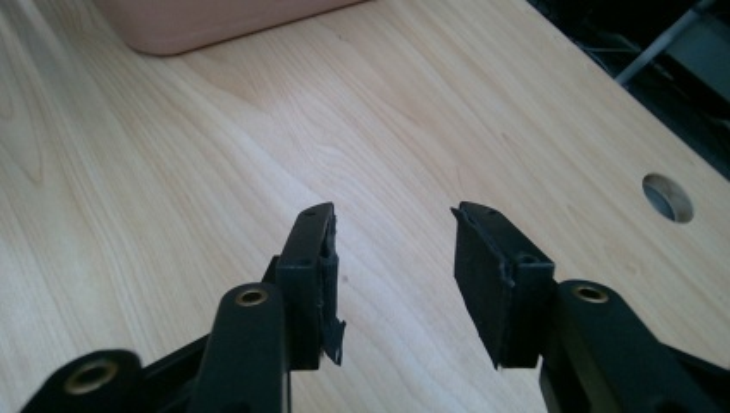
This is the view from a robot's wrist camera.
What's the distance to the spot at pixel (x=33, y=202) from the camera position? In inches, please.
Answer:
7.7 inches, roughly.
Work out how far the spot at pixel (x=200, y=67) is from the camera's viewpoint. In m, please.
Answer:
I'd estimate 0.264 metres.
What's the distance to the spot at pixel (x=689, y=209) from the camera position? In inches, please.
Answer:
12.8 inches, roughly.
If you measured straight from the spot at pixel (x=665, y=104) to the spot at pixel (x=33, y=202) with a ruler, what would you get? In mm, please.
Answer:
2089 millimetres or so.
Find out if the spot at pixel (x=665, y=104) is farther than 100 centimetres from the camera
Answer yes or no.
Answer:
Yes.
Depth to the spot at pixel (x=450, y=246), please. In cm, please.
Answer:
Maybe 24.4 centimetres.
